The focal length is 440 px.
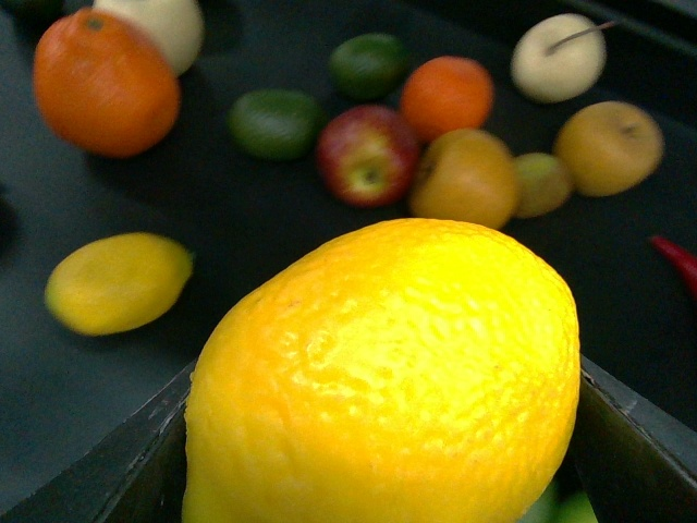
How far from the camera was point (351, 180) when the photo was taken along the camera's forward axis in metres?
0.328

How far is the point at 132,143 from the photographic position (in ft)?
1.043

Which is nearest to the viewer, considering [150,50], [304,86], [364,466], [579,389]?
[364,466]

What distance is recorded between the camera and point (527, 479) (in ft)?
0.218

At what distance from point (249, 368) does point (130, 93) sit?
0.295 metres

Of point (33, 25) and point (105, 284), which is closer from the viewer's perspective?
point (105, 284)

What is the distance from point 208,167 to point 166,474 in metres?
0.317

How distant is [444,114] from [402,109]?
0.043 m

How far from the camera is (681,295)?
39.7 centimetres

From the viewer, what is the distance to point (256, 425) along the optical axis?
0.202 feet

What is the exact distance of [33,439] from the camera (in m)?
0.242

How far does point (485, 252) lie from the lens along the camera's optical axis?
0.076 meters

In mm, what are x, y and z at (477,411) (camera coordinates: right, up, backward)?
(19, -21, -63)

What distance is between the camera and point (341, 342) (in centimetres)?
6.3

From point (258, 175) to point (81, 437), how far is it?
22.1cm

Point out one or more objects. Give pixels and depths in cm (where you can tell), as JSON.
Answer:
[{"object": "red apple", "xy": [369, 156], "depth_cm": 31.9}, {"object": "black shelf", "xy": [263, 218]}, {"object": "bright yellow lemon", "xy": [392, 372], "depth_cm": 6.2}]

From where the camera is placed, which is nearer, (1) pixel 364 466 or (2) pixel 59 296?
(1) pixel 364 466

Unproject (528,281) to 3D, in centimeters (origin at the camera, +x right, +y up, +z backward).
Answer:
(3.2, -0.3, -7.6)
